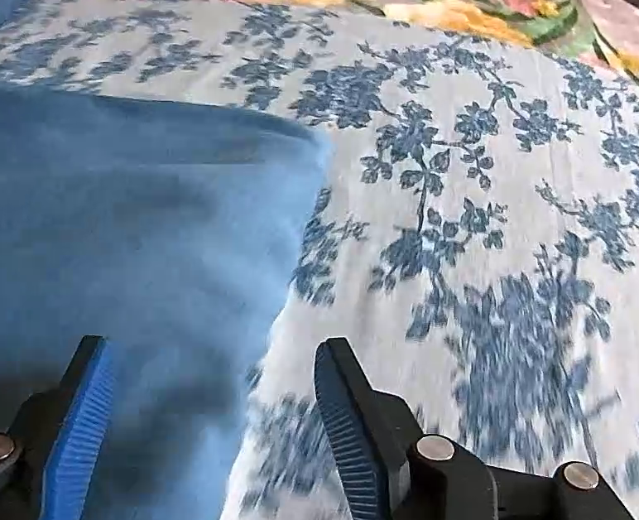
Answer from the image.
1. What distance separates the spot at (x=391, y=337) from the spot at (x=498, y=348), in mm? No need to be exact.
45 mm
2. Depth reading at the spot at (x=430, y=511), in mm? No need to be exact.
74 mm
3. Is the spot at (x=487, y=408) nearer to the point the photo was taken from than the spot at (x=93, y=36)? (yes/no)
yes
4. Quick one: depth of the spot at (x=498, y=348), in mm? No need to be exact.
198 mm
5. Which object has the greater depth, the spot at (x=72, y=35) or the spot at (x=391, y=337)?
the spot at (x=72, y=35)
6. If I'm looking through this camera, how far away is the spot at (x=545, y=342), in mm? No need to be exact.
200 mm
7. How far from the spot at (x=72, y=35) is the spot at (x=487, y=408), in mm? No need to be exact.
375 mm
